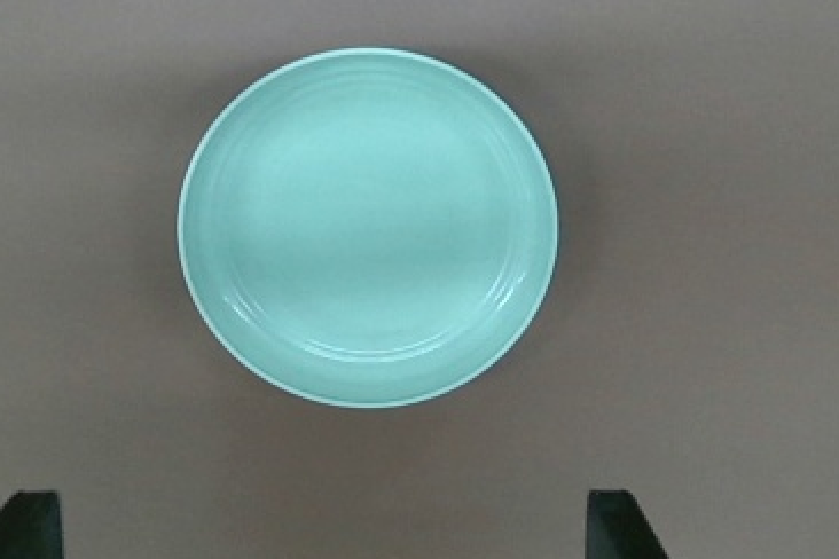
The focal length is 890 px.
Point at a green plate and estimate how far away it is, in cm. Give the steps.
Position in the image: (367, 221)
Edge pixels: (179, 227), (555, 227)
Size in the image = 555 - 179 = 376 px
True size ≈ 19.6 cm
Distance = focal length * true size / size in the image = 890 * 19.6 / 376 = 46.4 cm
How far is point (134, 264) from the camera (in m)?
0.490
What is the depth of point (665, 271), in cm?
49.7
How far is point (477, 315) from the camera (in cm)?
48.9
